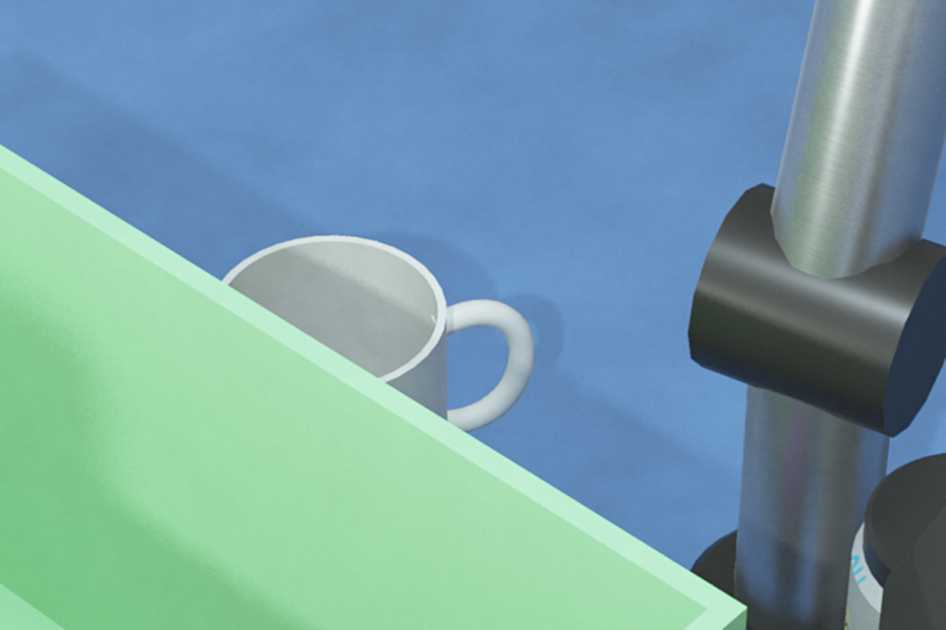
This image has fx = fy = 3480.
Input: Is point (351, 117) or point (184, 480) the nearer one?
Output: point (184, 480)
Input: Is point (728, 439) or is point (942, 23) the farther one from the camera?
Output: point (728, 439)
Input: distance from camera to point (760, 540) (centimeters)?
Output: 121 cm
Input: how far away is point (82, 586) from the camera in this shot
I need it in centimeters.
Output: 125 cm
